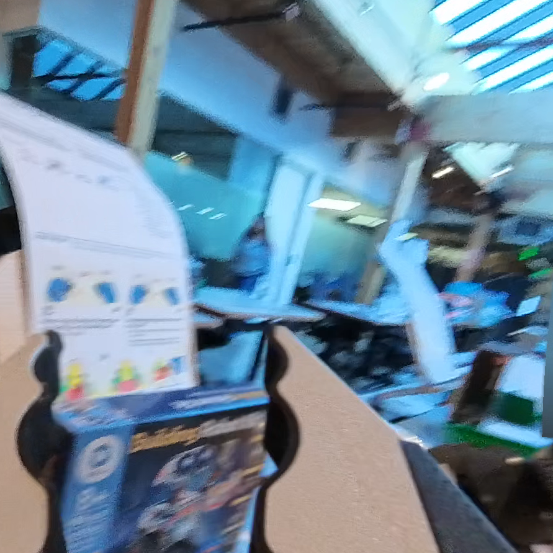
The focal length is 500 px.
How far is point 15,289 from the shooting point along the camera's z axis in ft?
1.46

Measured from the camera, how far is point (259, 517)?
0.07 meters

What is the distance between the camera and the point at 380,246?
1.75m

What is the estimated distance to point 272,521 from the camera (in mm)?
72

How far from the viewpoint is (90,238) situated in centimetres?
55.3
